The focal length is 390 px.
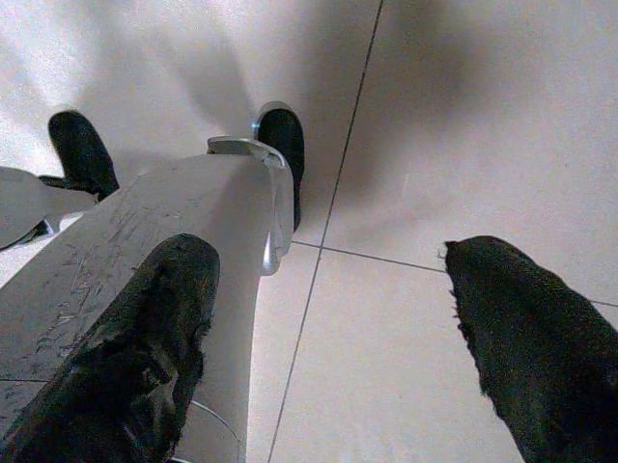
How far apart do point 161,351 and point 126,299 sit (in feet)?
0.040

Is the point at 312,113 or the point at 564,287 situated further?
the point at 312,113

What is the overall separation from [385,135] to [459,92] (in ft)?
0.367

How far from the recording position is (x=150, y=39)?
0.509 meters

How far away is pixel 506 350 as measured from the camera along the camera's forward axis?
74 millimetres

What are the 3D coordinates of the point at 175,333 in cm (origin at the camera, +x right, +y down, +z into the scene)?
(-2.5, 2.0, 7.1)

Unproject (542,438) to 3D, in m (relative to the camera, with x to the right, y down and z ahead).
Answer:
(0.038, 0.035, 0.064)

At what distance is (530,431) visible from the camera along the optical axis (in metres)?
0.067

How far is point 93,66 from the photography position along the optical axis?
52.3 cm

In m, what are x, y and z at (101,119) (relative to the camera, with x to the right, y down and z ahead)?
(-0.292, -0.152, 0.548)

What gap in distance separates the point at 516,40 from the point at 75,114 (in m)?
0.601

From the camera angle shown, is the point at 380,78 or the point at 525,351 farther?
the point at 380,78

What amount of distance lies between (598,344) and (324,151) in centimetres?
51.3

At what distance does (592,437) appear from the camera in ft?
0.194

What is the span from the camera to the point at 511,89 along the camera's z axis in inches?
20.65

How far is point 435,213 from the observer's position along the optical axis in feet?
1.937

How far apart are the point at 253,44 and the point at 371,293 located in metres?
0.410

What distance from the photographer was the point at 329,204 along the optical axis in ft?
1.934

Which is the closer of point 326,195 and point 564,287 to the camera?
point 564,287

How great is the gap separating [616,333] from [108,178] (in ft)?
2.035

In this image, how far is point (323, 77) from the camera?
524mm
